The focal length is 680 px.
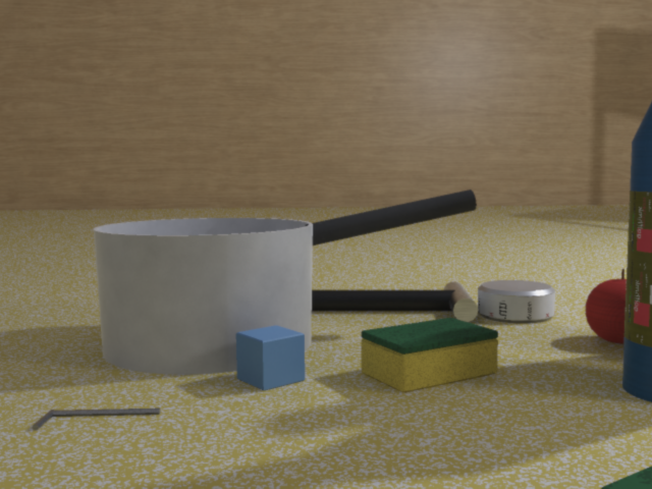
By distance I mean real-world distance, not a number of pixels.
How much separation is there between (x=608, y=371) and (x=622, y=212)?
2.146 m

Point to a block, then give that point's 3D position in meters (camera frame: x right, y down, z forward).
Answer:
(270, 357), at (-0.042, 0.086, 0.521)

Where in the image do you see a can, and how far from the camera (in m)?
[515, 301], 0.725 m

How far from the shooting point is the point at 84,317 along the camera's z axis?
31.27 inches

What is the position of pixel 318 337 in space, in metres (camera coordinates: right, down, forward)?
(-0.008, 0.093, 0.682)

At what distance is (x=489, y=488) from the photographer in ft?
1.167

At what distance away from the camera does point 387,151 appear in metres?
2.960

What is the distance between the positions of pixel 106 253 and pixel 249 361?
15.9cm

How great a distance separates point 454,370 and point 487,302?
23.3 centimetres

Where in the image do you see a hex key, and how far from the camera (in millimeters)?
(94, 413), 474 millimeters

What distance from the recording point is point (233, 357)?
57.1cm

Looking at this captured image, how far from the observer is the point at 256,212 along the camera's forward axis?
268.5cm

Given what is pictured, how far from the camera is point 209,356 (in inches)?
22.25

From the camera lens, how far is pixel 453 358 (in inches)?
20.77

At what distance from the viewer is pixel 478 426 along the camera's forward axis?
44.2 centimetres

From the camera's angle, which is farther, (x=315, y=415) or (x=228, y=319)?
(x=228, y=319)

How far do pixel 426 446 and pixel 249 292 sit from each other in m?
0.218

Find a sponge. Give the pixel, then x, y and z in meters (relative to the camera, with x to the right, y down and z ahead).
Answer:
(428, 354), at (0.078, 0.083, 0.515)

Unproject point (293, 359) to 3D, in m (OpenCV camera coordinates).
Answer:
(-0.025, 0.090, 0.535)
